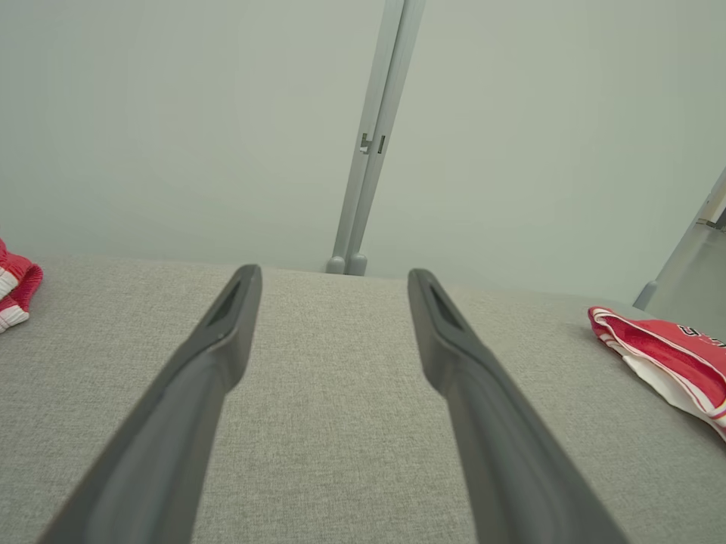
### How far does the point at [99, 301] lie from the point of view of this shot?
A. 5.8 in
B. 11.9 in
B.

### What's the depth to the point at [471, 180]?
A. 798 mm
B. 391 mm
A.

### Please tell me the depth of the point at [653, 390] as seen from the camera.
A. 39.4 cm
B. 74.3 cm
A.

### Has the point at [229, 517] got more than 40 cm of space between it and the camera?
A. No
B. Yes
A.

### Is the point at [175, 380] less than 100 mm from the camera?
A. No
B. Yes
B.

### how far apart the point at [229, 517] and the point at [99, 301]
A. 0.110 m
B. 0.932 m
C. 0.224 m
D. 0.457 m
C.

